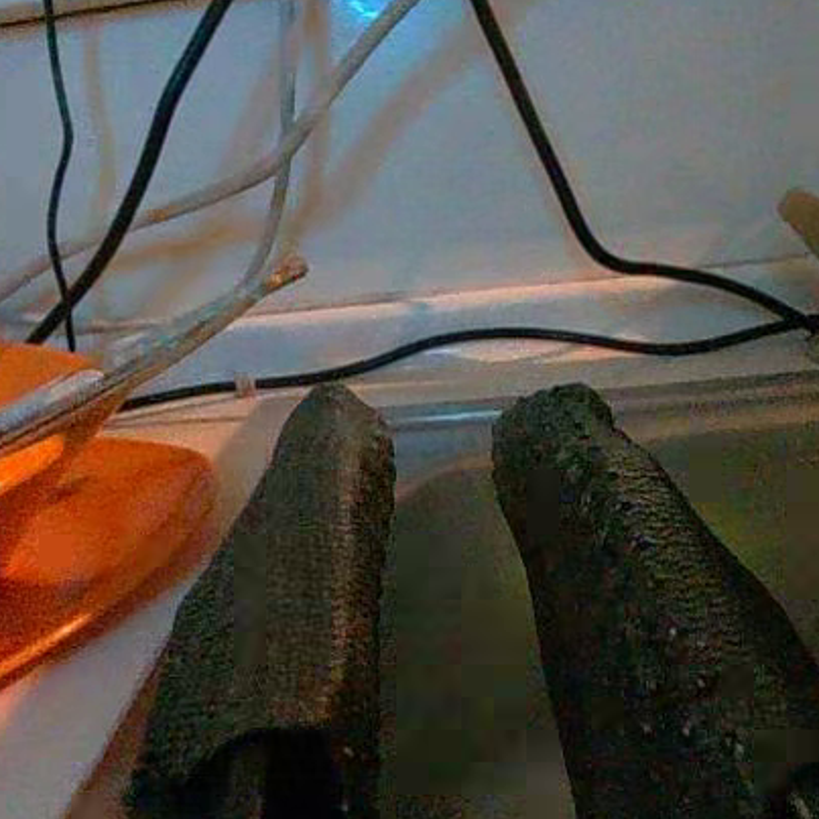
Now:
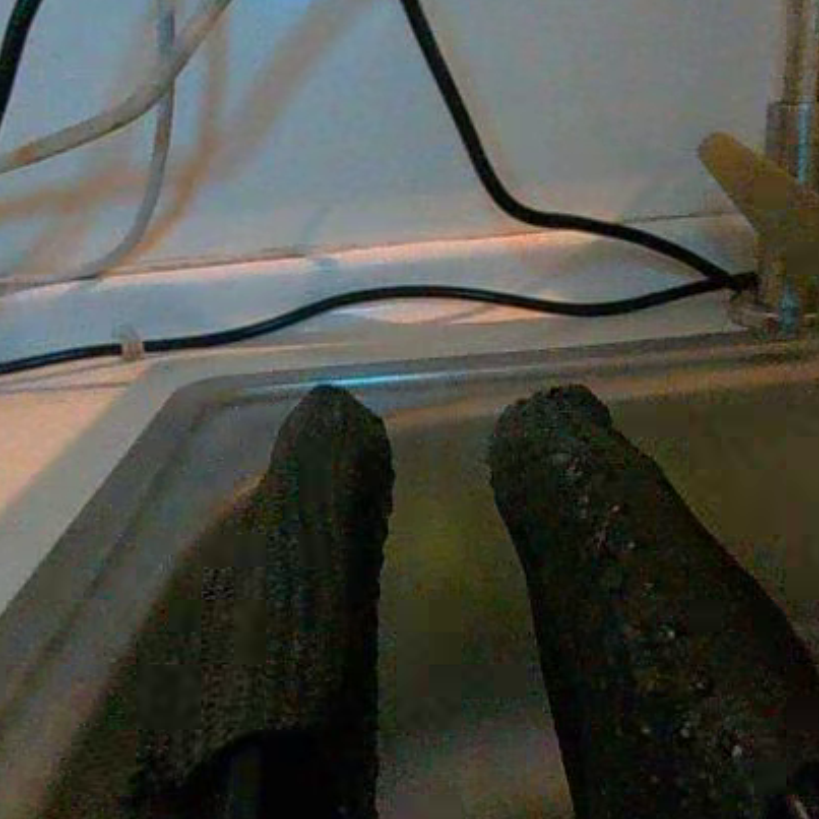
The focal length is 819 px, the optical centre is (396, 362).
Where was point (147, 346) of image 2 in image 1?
[258, 384]
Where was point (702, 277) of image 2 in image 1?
[777, 318]
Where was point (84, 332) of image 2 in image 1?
[199, 370]
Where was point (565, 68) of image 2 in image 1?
[647, 127]
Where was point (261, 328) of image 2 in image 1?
[360, 367]
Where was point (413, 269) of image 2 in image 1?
[503, 312]
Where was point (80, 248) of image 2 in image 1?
[196, 294]
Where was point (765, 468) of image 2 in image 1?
out of view
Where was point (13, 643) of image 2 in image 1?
hidden
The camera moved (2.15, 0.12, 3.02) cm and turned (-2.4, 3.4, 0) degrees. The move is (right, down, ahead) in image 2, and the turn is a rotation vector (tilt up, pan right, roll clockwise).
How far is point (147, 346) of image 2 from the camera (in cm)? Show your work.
Same point in image 1: (258, 384)
Lens distortion: small
Corrected for the turn = (258, 384) rotated by (2.4, -3.4, 0) degrees = (207, 350)
Parallax in x = 207 - 147 = 60 px
Pixels from centre = 207 - 396 = -189 px
Depth = (focal length × move right - pixels from centre × move ahead) / parallax = (819 × 2.15 - (-189) × 3.02) / 60 = (1760.85 - (-570.78)) / 60 = 2331.63 / 60 = 38.9 cm
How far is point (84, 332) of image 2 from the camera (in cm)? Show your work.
Same point in image 1: (199, 370)
Lens distortion: small
Corrected for the turn = (199, 370) rotated by (2.4, -3.4, 0) degrees = (147, 336)
Parallax in x = 147 - 84 = 63 px
Pixels from centre = 147 - 396 = -249 px
Depth = (focal length × move right - pixels from centre × move ahead) / parallax = (819 × 2.15 - (-249) × 3.02) / 63 = (1760.85 - (-751.98)) / 63 = 2512.83 / 63 = 39.9 cm
